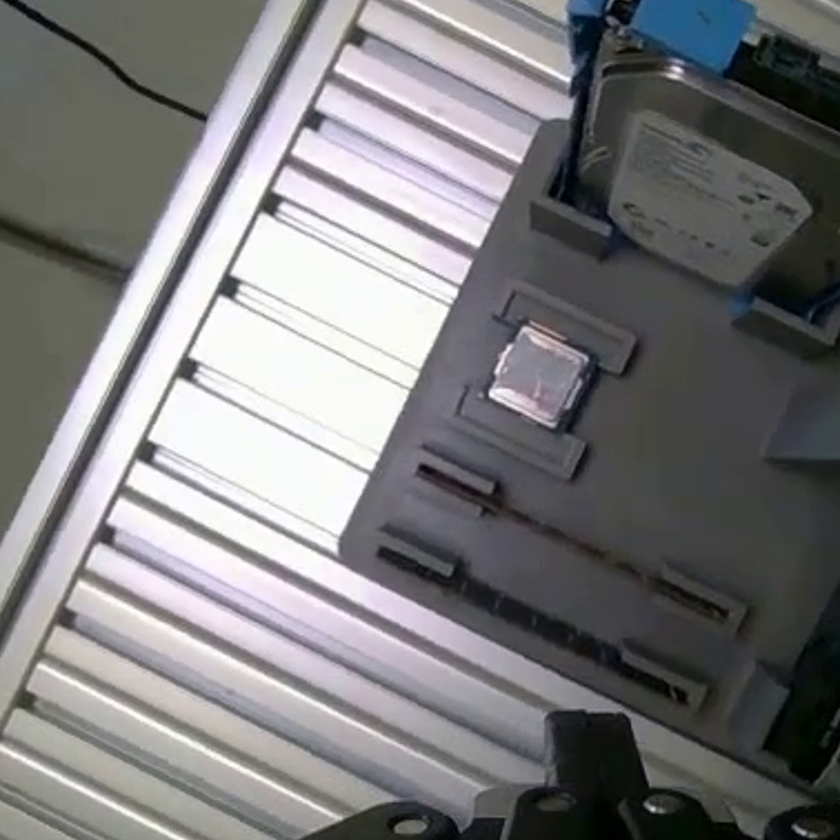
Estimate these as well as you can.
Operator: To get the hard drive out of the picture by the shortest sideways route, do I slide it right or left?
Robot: right
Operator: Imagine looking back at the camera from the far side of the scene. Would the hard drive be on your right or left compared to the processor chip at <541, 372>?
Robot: left
